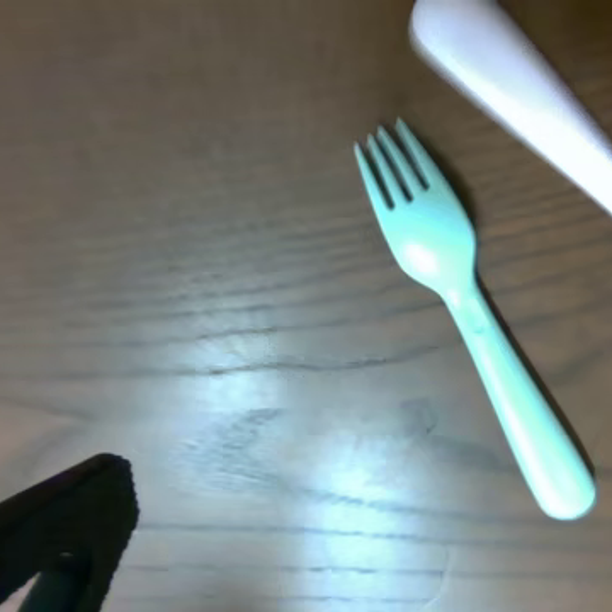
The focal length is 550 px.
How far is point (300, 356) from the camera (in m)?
0.200
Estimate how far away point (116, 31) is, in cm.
17.0
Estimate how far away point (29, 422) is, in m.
0.213
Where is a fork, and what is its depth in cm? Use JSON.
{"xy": [425, 223], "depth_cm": 17.2}
